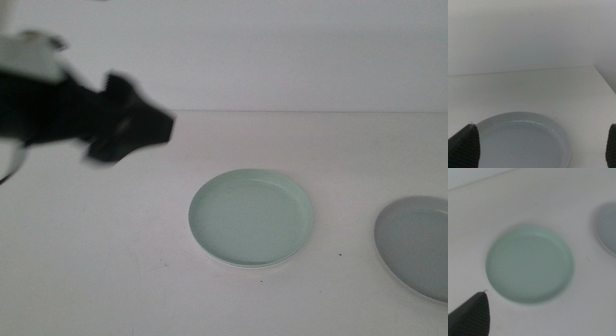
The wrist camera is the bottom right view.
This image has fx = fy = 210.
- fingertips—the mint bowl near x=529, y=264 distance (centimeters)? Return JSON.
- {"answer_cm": 36.2}
